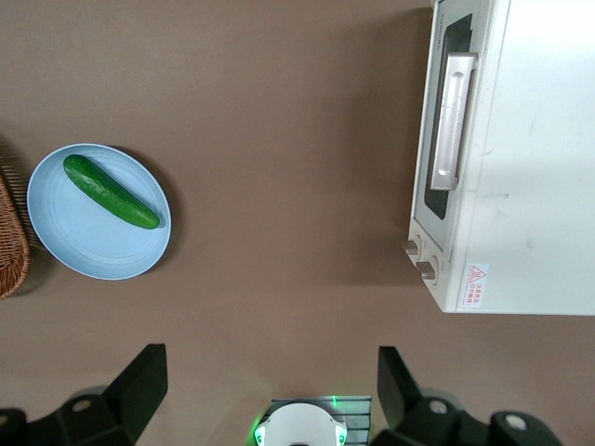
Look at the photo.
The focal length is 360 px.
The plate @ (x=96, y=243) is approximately 220 mm in width.
